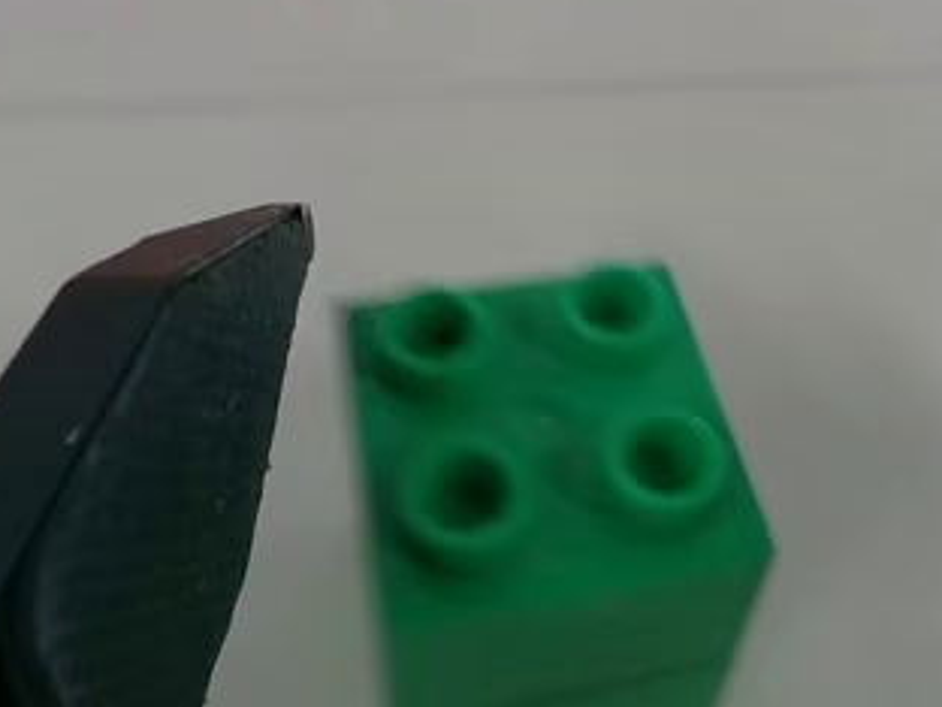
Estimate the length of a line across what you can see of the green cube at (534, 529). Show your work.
True size ≈ 3.2 cm
Edge pixels: (373, 551), (753, 501)
Size in the image = √((753 - 373)² + (551 - 501)²) = 383 px
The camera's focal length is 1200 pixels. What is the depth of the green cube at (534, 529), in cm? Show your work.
Depth = focal length · true size / size in the image = 1200 · 3.2 / 383 = 10.0 cm
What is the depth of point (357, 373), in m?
0.11
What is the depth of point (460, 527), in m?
0.10
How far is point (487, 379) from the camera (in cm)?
10.8
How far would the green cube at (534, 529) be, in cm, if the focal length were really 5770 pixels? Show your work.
Depth = focal length · true size / size in the image = 5770 · 3.2 / 383 = 48.2 cm
